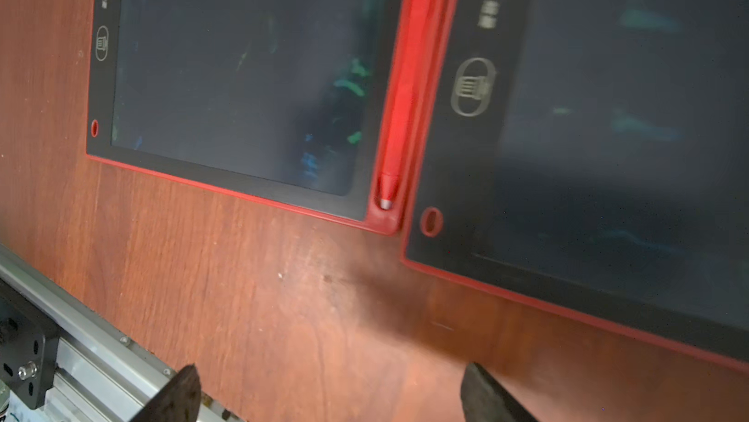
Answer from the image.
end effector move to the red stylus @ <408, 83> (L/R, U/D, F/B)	2.9 cm right, 7.4 cm up and 7.6 cm forward.
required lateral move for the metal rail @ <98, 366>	Left.
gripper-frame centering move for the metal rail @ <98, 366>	17.4 cm left and 11.0 cm down.
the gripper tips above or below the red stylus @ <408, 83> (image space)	Below.
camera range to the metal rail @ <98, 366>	22.6 cm.
